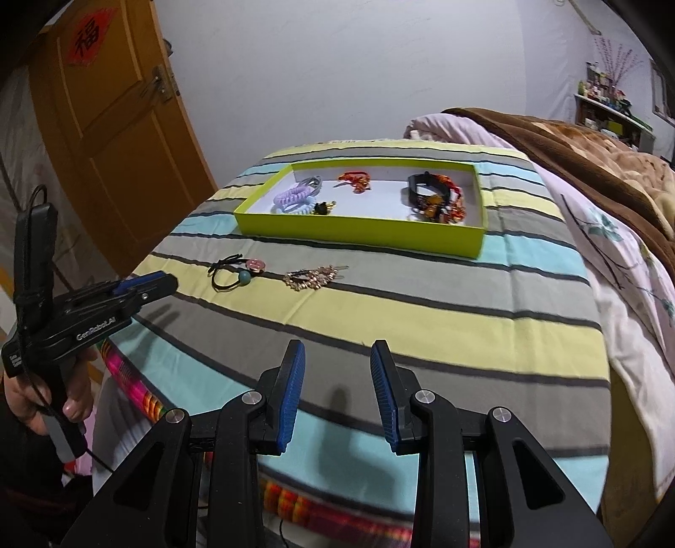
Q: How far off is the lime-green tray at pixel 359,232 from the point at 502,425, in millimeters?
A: I'd say 208 mm.
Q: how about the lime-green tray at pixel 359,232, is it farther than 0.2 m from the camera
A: yes
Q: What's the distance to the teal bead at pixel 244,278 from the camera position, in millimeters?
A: Roughly 246 mm.
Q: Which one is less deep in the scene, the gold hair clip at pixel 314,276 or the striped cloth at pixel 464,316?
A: The striped cloth is in front.
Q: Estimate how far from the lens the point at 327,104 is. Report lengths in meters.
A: 1.125 m or so.
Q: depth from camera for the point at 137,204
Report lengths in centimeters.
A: Roughly 102.7 cm from the viewpoint.
